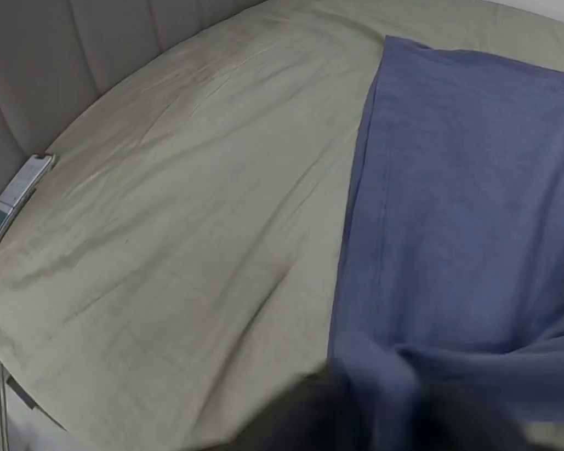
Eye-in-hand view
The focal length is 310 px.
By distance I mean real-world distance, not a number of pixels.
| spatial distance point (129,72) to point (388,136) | 0.484 m |
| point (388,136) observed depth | 0.234 m |
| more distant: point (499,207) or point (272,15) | point (272,15) |
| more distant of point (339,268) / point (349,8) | point (349,8) |
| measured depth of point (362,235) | 0.179 m |
